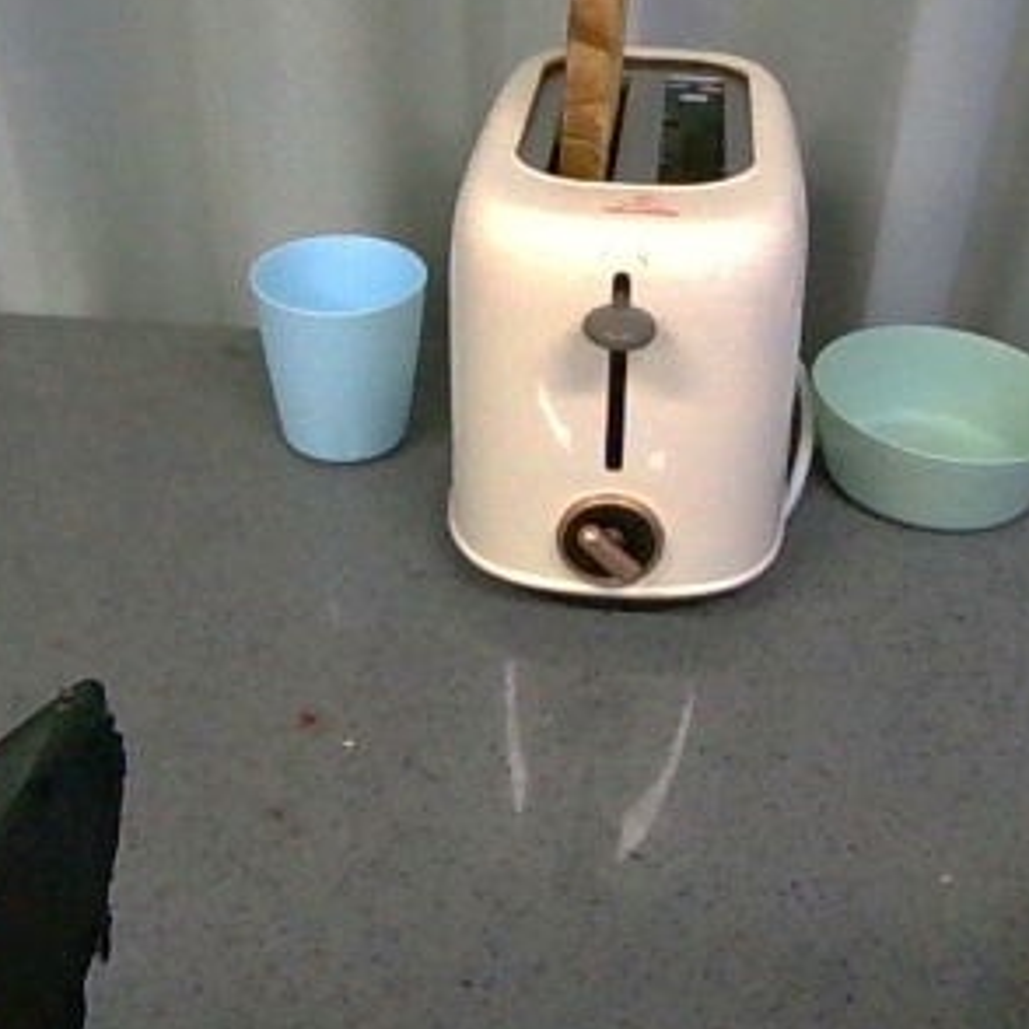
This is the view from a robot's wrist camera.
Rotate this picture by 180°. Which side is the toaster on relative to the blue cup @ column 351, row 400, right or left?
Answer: left
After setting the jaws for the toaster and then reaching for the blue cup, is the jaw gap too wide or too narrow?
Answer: too wide
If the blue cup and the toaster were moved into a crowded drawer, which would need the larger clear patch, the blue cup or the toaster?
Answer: the toaster
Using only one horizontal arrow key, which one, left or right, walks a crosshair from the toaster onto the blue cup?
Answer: left
